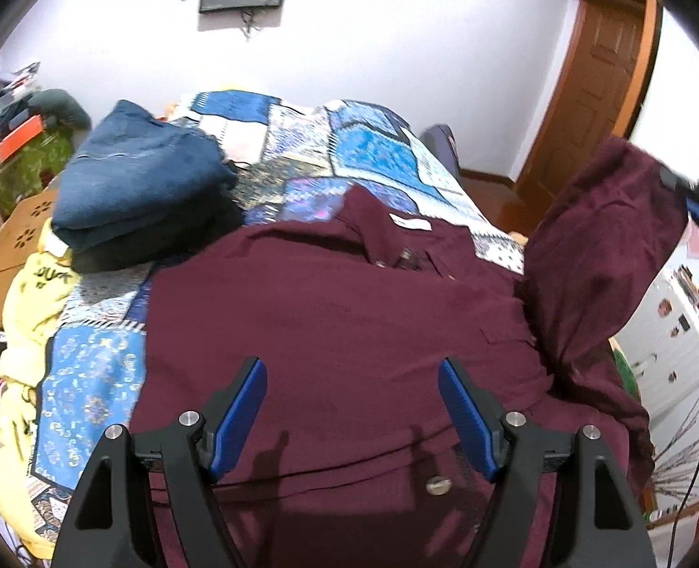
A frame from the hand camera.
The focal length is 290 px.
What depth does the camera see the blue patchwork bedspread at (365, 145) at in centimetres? 59.2 cm
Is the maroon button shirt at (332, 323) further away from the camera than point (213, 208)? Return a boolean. false
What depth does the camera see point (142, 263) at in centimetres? 32.5 cm
